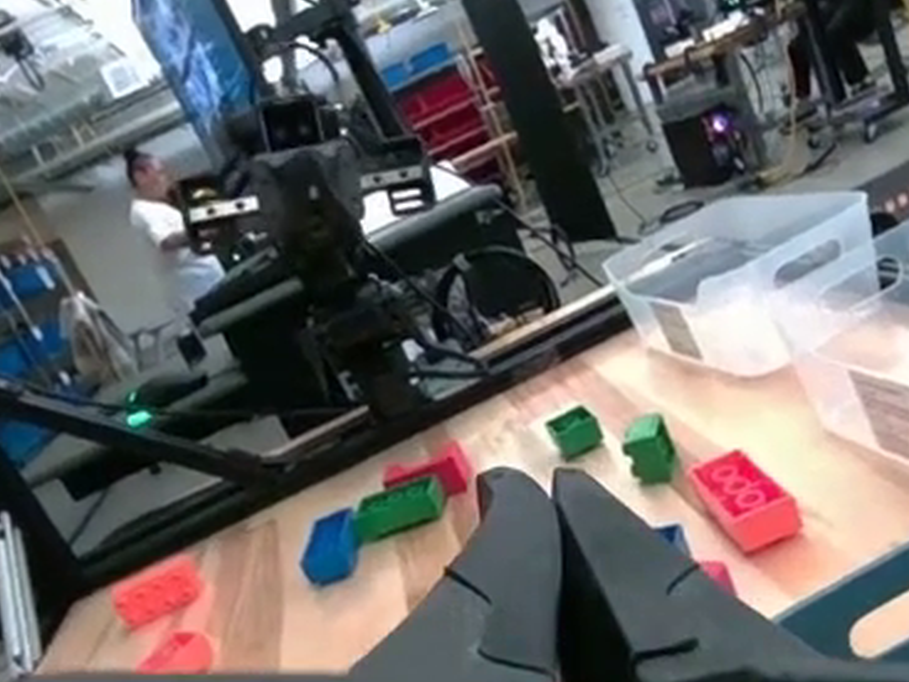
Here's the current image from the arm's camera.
**If something struck the red block @ (752, 505) on its right as seen in the photo, would the red block @ (752, 505) move toward the middle or the edge of the frame?**
The middle

**If this photo were flipped vertically, which side would the red block @ (752, 505) be on, right or left?**
Right

